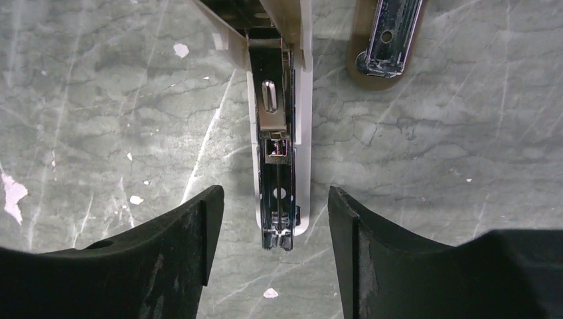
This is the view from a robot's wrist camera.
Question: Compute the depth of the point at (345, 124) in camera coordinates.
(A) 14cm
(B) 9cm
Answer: A

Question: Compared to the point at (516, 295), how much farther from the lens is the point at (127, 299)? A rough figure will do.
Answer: 3cm.

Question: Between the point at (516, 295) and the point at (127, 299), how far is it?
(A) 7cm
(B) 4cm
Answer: A

